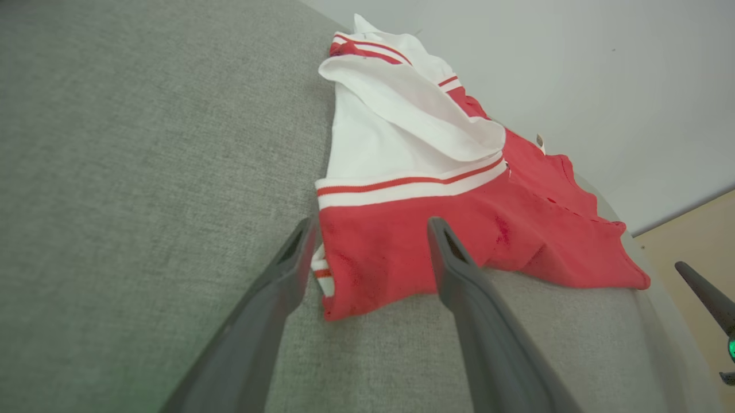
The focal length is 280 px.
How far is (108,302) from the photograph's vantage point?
0.085m

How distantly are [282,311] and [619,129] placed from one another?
99.7 centimetres

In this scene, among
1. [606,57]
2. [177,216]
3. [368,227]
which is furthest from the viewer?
[606,57]

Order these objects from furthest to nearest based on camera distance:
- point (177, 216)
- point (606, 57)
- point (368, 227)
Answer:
point (606, 57) → point (368, 227) → point (177, 216)

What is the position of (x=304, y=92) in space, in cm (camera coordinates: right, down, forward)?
(-4.1, -7.1, 18.5)

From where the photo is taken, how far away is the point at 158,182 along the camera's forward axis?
10.8 centimetres

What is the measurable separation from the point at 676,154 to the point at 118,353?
127.3 centimetres

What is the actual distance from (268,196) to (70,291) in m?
0.073

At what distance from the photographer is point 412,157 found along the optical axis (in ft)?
0.550

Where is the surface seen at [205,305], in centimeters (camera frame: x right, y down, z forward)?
(-5.7, 3.8, 9.7)

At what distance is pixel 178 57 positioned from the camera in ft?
0.480

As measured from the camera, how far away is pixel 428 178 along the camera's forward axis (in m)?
0.164

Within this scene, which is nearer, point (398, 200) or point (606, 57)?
point (398, 200)

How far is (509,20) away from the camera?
0.532 metres

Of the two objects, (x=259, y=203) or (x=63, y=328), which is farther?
(x=259, y=203)

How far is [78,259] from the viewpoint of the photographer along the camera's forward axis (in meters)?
0.085

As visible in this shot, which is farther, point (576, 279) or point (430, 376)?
point (576, 279)

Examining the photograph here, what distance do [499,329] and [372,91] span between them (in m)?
0.146

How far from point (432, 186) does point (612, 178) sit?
3.452ft

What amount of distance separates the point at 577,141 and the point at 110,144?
3.187 feet

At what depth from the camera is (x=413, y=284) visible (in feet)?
0.439

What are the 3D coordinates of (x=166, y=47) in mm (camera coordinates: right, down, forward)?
(-108, -81, 146)

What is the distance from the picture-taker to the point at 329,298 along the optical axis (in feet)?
0.384
